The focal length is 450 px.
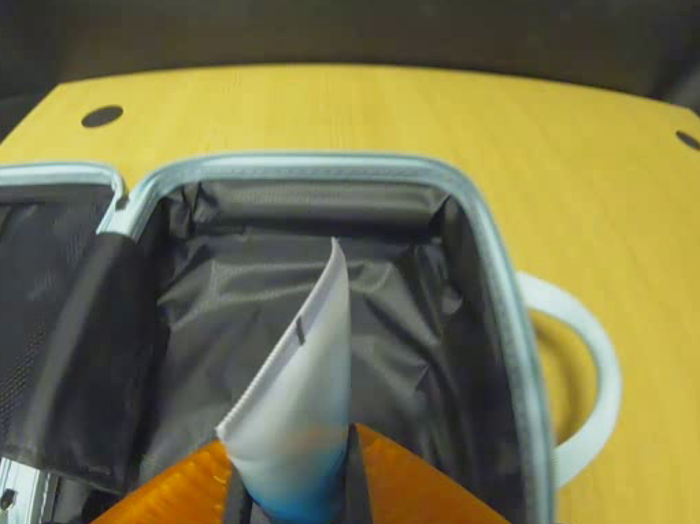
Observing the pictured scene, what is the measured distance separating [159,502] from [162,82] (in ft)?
1.962

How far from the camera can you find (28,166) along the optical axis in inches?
10.88

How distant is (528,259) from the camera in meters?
0.339

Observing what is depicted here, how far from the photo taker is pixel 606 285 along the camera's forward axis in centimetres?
32.3

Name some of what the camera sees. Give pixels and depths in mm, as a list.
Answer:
- pale blue suitcase [514,301]: 218 mm

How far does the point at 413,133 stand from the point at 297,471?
426 mm

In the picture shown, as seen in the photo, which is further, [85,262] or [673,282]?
[673,282]

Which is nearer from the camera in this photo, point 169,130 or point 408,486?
point 408,486

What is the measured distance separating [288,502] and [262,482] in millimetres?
19

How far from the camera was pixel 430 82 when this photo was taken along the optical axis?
0.543 meters

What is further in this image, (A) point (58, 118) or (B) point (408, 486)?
(A) point (58, 118)

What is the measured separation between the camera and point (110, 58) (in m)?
0.491

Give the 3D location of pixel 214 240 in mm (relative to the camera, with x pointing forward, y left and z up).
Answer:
(302, 97, 18)

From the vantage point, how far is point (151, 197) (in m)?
0.265

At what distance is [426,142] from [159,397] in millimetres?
373

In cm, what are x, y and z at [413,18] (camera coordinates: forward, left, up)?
(49.2, -9.1, 36.2)

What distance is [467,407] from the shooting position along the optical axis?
0.750 feet

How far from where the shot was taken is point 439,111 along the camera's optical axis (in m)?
0.493
